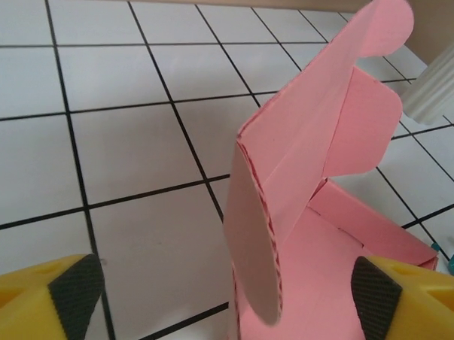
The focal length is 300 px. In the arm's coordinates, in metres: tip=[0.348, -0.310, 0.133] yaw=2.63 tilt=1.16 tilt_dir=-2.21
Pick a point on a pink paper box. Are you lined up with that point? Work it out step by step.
Pink paper box: at (298, 232)
Going straight down, the gripper lands at: (168, 333)
Error right in the picture ≈ 0.103 m
Error up in the picture ≈ 0.081 m
Picture right, in the arm's axes = (cos(yaw), sin(yaw)) = (cos(2.63), sin(2.63)) = (-0.872, 0.490)
Picture up, in the arm's axes = (-sin(yaw), cos(yaw)) = (-0.490, -0.872)
Move = error right × picture right + error up × picture up = 0.103 × (-0.872, 0.490) + 0.081 × (-0.490, -0.872) = (-0.130, -0.020) m
Target = tip + move = (0.348, -0.310) + (-0.130, -0.020) = (0.218, -0.330) m
Distance to move = √((-0.130)² + (-0.020)²) = 0.132 m
Lined up (within 0.02 m)? 0.132 ≥ 0.02, so no
